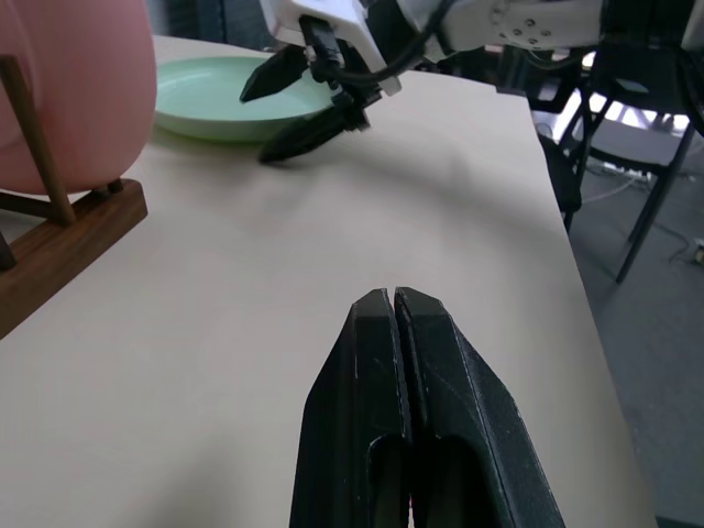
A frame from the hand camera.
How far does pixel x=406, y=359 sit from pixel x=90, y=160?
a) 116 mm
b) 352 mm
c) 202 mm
c
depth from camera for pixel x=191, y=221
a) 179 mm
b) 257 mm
b
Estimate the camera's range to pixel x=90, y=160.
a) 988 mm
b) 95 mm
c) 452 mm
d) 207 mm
d
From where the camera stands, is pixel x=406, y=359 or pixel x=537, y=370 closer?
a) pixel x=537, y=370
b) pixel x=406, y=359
b
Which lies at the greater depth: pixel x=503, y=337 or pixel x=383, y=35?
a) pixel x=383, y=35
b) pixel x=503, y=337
a
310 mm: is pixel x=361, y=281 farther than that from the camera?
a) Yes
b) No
b
